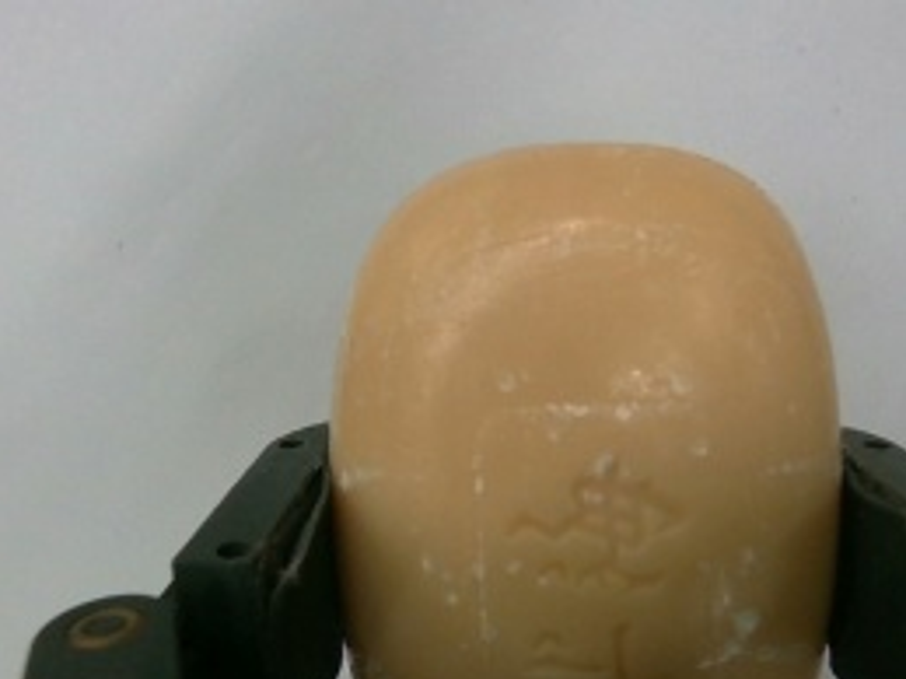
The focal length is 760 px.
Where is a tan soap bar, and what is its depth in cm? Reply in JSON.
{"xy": [582, 446], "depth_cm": 7.4}
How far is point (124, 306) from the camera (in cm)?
17.5
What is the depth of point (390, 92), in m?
0.164
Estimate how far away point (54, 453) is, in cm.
17.9
